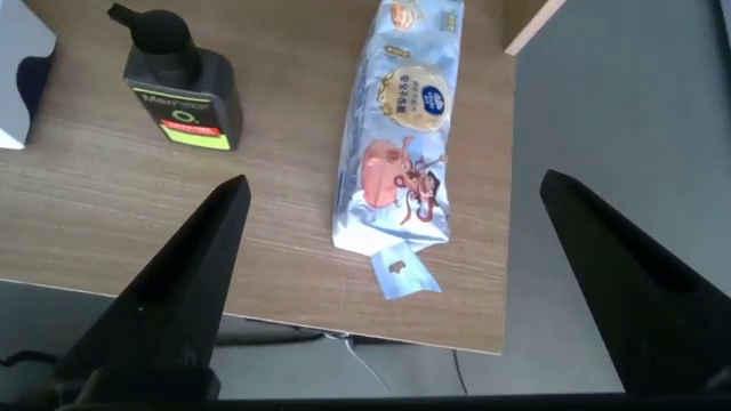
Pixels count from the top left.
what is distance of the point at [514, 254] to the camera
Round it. around 1.16 m
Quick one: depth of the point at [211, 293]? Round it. around 0.09 m
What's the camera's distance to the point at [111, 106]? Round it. around 0.33 m
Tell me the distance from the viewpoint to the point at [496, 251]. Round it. around 0.38 m
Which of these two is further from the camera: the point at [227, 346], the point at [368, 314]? the point at [227, 346]
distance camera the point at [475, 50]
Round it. around 0.43 m
